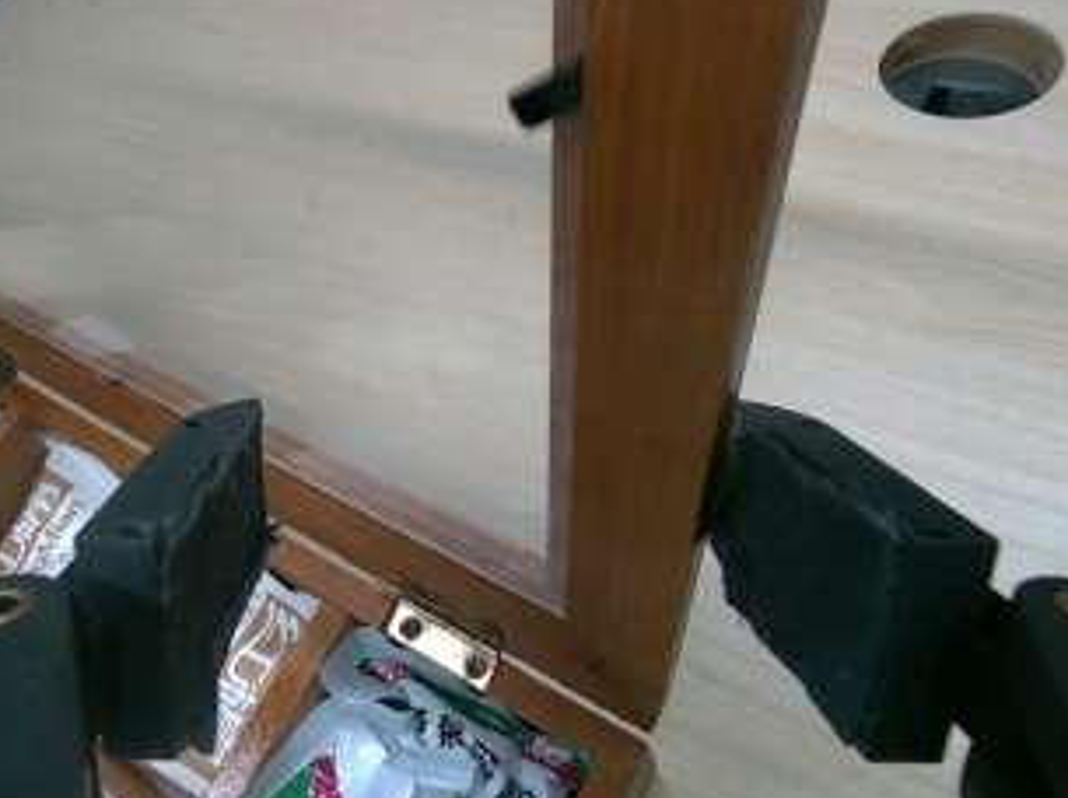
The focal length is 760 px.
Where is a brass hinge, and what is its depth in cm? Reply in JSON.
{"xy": [442, 631], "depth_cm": 15.3}
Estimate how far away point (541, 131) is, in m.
0.069
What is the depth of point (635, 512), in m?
0.087
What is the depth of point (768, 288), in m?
0.227
